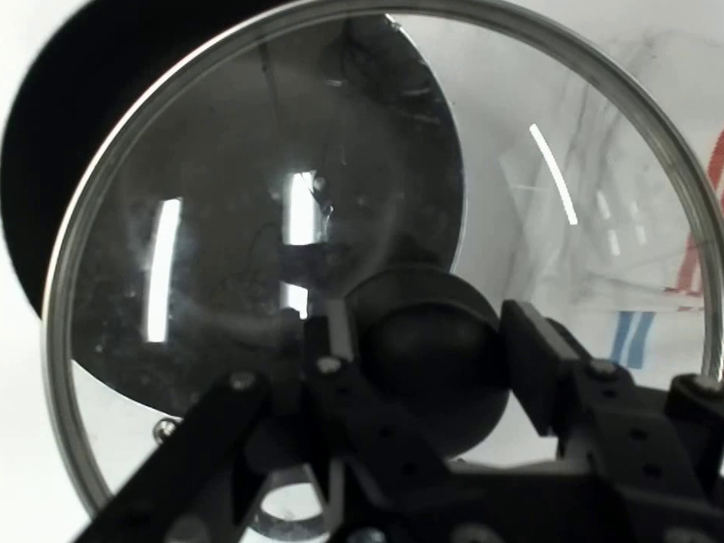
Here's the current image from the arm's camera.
**Question:** Give the depth of pixel (65, 372) relative to the camera. [inches] No need to be exact.
**Answer:** Depth: 8 inches.

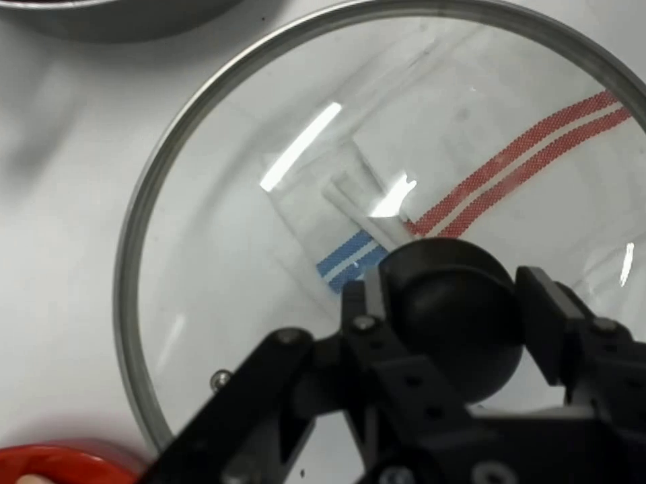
**Question:** Give the depth of pixel (226, 329) relative to the camera. [inches] No need to be exact.
**Answer:** Depth: 14 inches.

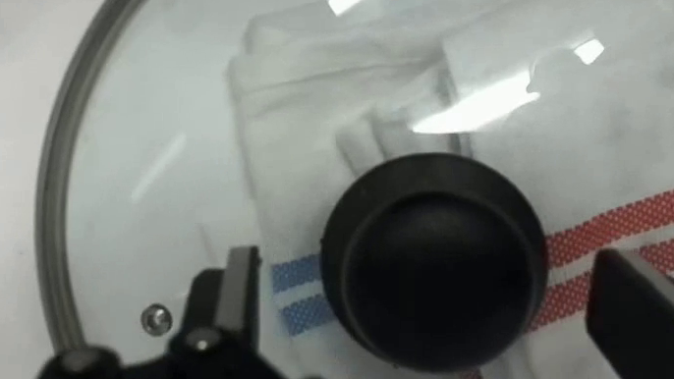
**Question:** Give the depth of pixel (623, 332) relative to the camera. [inches] No need to be exact.
**Answer:** Depth: 6 inches.

